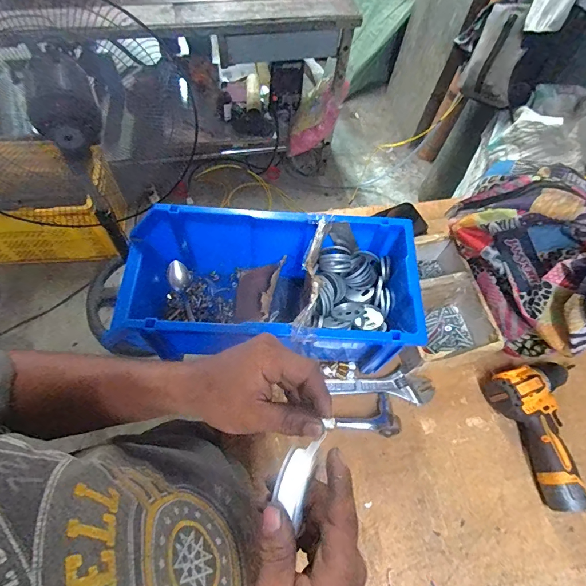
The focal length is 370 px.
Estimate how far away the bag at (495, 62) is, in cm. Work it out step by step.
Opposite edges: (510, 2), (481, 103)
Actual size ≈ 31.5 cm
Apparent size = √((510 - 481)² + (103 - 2)²) = 105 px
Depth = focal length × actual size / apparent size = 370 × 31.5 / 105 = 111.0 cm
